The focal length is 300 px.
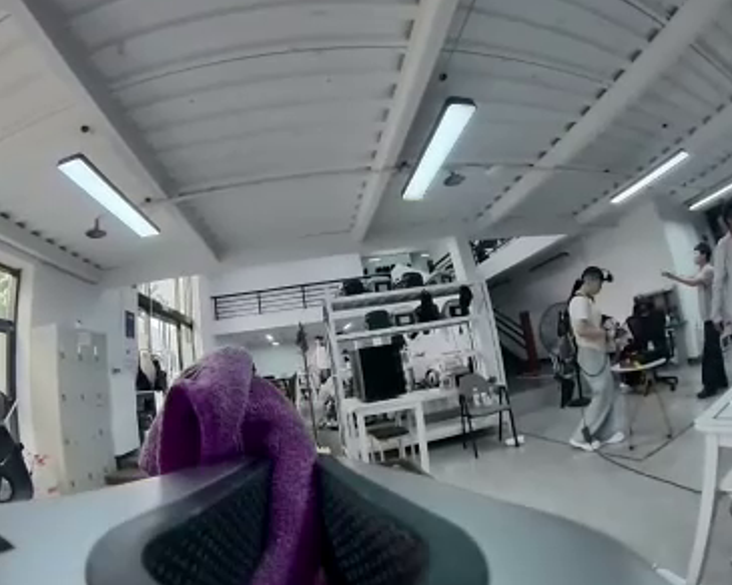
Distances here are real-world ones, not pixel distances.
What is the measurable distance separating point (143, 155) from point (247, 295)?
300.4 centimetres

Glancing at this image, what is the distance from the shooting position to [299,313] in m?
4.64

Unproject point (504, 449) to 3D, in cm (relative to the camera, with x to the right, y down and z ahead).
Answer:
(149.8, 159.8, 291.4)

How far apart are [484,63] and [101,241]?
4.27 meters

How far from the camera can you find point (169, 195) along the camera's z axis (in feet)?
7.43

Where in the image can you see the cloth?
[291,539]

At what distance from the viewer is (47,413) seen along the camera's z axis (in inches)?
74.19

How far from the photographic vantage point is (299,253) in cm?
415.4

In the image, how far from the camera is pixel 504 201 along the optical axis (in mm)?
4025

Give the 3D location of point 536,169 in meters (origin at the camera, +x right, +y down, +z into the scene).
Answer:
(1.959, -1.382, 3.244)

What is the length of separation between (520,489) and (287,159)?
129.91 inches

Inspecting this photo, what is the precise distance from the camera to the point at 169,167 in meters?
2.15

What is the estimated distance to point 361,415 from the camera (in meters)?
2.42

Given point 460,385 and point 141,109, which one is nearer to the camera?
point 141,109

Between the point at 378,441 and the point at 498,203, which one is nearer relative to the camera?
the point at 378,441

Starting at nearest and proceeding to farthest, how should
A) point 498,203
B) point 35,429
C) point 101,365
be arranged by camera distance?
point 35,429
point 101,365
point 498,203

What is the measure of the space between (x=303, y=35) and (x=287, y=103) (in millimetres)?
543

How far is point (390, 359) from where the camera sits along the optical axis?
2.69 metres
